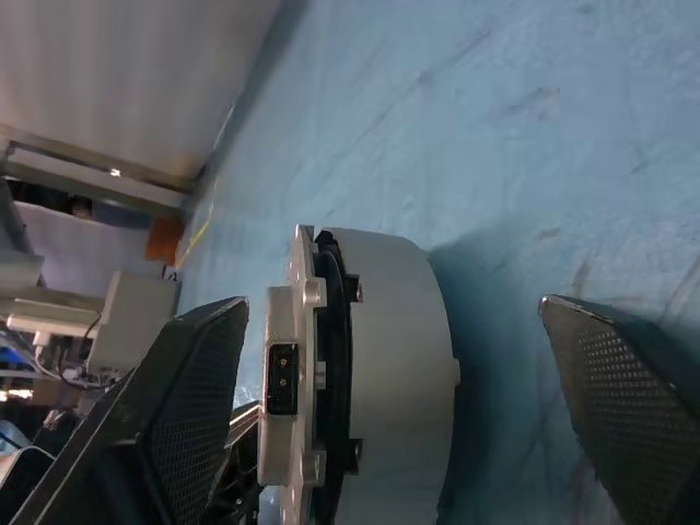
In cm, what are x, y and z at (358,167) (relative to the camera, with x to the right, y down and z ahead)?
(0.7, -5.5, 23.9)

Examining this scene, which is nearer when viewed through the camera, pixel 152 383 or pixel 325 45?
pixel 152 383

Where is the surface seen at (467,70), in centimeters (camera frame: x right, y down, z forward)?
(4.8, -7.8, 17.1)

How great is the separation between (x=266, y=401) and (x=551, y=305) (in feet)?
0.220

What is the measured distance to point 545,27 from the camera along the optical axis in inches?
5.47

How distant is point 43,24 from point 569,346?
2.528 ft

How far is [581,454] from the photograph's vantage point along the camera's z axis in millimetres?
96

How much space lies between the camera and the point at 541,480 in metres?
0.102

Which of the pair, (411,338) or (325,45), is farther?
(325,45)

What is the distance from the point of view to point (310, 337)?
9.5 centimetres

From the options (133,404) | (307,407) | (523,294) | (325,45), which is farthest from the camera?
(325,45)

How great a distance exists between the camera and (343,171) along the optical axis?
255 mm

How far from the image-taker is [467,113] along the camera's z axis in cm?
16.5

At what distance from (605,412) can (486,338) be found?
0.050m

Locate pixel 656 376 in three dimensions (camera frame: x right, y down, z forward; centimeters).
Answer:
(4.8, 1.7, 6.6)

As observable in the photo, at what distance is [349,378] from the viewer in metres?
0.097

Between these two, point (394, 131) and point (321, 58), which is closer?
point (394, 131)

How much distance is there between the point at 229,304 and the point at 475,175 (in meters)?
0.098

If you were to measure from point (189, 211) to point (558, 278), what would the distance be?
89.7 centimetres

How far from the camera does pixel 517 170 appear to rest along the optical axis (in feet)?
0.442

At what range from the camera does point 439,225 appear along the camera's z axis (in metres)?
0.163

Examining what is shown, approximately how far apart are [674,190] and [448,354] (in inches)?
2.39

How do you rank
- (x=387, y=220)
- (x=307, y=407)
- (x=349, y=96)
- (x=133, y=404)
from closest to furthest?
1. (x=133, y=404)
2. (x=307, y=407)
3. (x=387, y=220)
4. (x=349, y=96)
